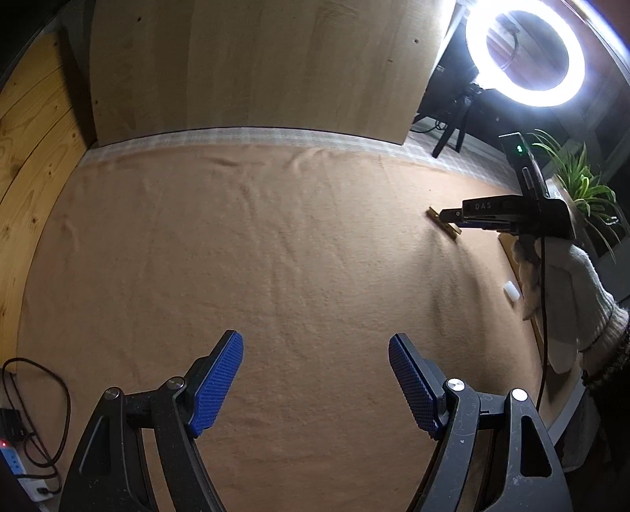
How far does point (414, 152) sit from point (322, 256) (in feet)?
1.07

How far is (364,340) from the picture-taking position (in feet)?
0.68

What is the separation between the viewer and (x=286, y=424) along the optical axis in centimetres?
15.9

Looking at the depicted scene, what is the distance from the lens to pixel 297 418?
163 millimetres

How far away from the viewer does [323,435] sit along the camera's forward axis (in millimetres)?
160

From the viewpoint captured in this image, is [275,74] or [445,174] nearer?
[275,74]

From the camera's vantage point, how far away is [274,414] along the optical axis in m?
0.16

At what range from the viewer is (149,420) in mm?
55

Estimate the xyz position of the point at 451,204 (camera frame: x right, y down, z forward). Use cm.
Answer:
(22.2, -10.4, 34.3)

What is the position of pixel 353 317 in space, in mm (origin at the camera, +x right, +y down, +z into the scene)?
(34, 44, 215)

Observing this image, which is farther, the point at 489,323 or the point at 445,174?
the point at 445,174

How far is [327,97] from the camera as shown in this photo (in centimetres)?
30.8

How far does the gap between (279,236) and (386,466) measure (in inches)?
9.52

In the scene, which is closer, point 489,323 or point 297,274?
point 297,274

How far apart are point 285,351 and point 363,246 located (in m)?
0.14

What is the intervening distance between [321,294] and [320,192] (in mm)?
129

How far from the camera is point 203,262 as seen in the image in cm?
20.5
